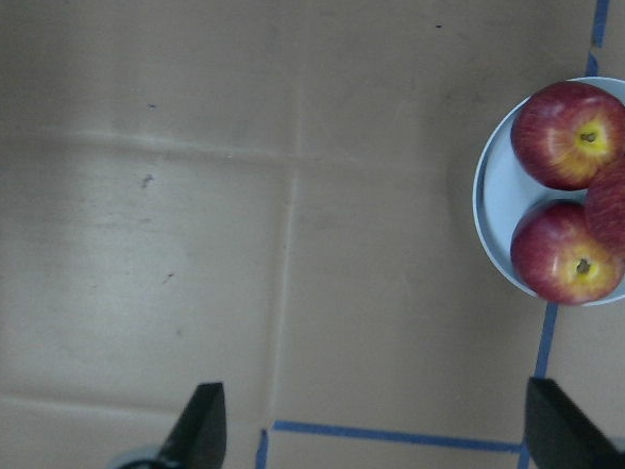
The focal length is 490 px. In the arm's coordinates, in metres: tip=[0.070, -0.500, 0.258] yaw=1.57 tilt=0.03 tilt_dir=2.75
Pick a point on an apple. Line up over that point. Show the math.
Apple: at (571, 129)
Going straight down, the gripper lands at: (349, 259)
Gap right in the picture ≈ 0.149 m
Gap up in the picture ≈ 0.099 m
Picture right, in the arm's axes = (cos(yaw), sin(yaw)) = (cos(1.57), sin(1.57)) = (0.001, 1.000)
Picture up, in the arm's axes = (-sin(yaw), cos(yaw)) = (-1.000, 0.001)
Move = gap right × picture right + gap up × picture up = 0.149 × (0.001, 1.000) + 0.099 × (-1.000, 0.001) = (-0.099, 0.149) m
New position = tip + move = (0.070, -0.500) + (-0.099, 0.149) = (-0.029, -0.351) m
Distance to move = √((-0.099)² + 0.149²) = 0.179 m
Lined up to begin with (within 0.02 m)? 0.179 ≥ 0.02, so no
